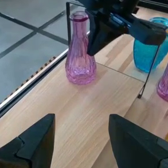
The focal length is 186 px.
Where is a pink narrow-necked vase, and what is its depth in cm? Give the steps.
Pixel: (79, 53)
Endpoints: (80, 11), (80, 84)
Apparent span = 84 - 11 = 73 px
Physical span ~ 15.0 cm
Depth = focal length * physical span / apparent span = 186 * 15.0 / 73 = 38.2 cm
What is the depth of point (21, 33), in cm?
221.3
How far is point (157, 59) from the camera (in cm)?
44.7
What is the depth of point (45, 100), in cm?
38.8
